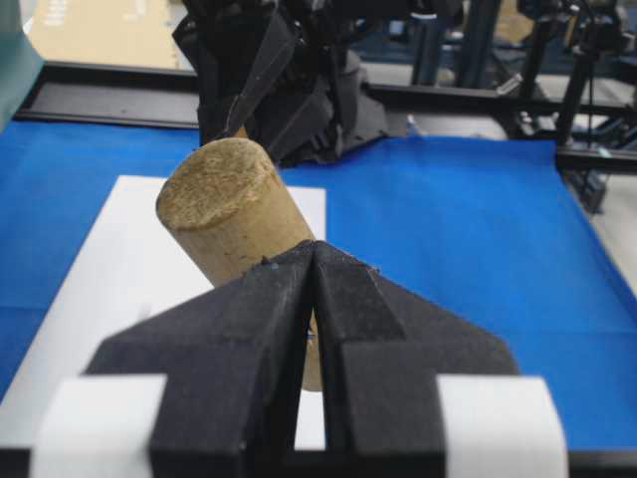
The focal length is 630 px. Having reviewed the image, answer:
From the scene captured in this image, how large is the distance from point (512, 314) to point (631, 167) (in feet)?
1.203

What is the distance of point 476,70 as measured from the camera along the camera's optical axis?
6.652 ft

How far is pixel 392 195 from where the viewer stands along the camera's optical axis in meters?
0.681

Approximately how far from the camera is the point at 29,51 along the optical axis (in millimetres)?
806

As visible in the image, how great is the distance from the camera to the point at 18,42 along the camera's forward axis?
0.773m

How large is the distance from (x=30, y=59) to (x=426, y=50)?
144.4 centimetres

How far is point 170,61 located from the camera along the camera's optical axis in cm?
144.6

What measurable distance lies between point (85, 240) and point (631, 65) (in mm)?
2525

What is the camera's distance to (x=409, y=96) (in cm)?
88.1

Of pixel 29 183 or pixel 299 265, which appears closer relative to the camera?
pixel 299 265

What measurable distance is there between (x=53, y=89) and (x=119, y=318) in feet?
1.535

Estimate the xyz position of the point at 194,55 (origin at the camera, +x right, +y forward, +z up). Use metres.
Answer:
(-0.058, 0.325, 0.093)

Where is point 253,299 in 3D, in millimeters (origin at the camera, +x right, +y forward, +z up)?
(-9, 109, -11)

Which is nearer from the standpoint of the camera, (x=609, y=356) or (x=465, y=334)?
(x=465, y=334)

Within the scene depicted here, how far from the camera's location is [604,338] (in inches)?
20.54

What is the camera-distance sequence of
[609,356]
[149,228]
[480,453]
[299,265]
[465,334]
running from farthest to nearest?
[149,228] → [609,356] → [299,265] → [465,334] → [480,453]

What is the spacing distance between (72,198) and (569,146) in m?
0.600

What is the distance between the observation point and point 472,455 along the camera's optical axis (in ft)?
0.217

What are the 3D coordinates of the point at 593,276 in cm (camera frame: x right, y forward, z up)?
(26.8, 59.1, -3.8)

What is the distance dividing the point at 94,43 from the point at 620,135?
1167 millimetres

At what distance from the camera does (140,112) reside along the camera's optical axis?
798 mm

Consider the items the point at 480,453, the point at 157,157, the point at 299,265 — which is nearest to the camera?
the point at 480,453

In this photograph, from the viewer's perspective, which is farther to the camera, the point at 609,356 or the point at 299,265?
the point at 609,356
